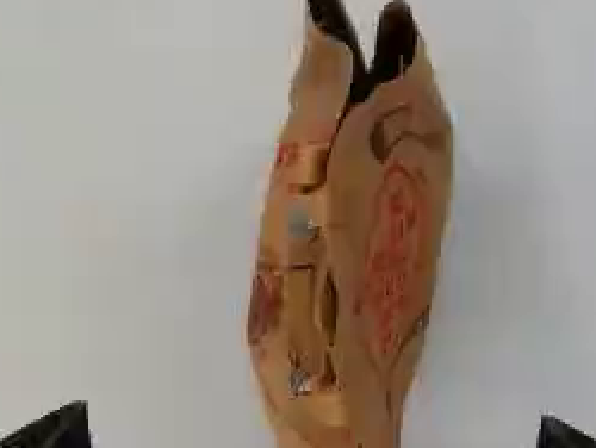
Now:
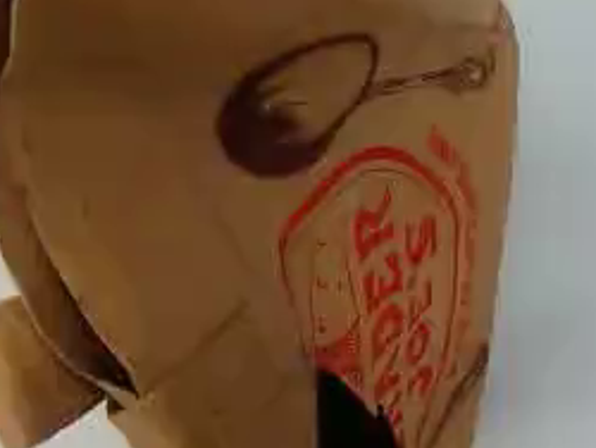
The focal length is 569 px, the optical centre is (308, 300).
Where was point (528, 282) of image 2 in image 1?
[447, 266]
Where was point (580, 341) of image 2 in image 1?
[482, 307]
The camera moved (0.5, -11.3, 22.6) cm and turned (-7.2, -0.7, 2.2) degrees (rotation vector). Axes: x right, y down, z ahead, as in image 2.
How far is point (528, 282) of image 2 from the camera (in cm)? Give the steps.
Match in image 1: (447, 266)
Lens distortion: small
Without the rotation = (447, 266) rotated by (7.2, 0.7, -2.2) degrees = (454, 188)
Parallax in y = 188 - 282 = -94 px
Pixels from centre = 188 - 300 = -112 px
Depth = (focal length * move down - pixels from centre * move ahead) / parallax = (569 * (-11.3) - (-112) * 22.6) / (-94) = (-6429.7 - (-2531.2)) / (-94) = -3898.5 / (-94) = 41.5 cm
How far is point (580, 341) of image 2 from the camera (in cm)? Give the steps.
Match in image 1: (482, 307)
Lens distortion: small
Without the rotation = (482, 307) rotated by (7.2, 0.7, -2.2) degrees = (490, 228)
Parallax in y = 228 - 341 = -113 px
Pixels from centre = 228 - 300 = -72 px
Depth = (focal length * move down - pixels from centre * move ahead) / parallax = (569 * (-11.3) - (-72) * 22.6) / (-113) = (-6429.7 - (-1627.2)) / (-113) = -4802.5 / (-113) = 42.5 cm
